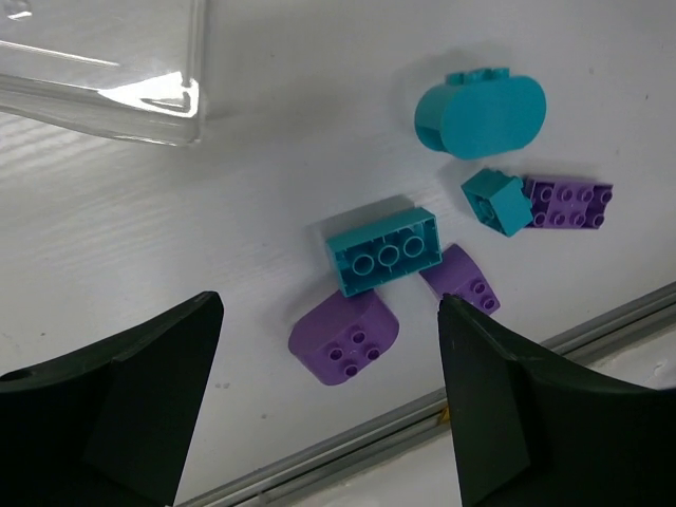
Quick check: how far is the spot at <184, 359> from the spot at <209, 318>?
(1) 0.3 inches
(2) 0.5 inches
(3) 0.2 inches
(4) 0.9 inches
(4) 0.9 inches
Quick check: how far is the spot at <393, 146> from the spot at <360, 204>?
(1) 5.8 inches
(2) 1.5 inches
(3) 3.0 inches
(2) 1.5 inches
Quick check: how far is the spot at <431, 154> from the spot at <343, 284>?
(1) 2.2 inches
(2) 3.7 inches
(2) 3.7 inches
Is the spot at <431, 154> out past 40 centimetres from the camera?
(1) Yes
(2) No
(2) No
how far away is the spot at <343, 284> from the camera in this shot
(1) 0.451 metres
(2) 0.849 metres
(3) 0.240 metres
(3) 0.240 metres
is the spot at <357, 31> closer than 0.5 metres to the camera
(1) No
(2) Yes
(2) Yes
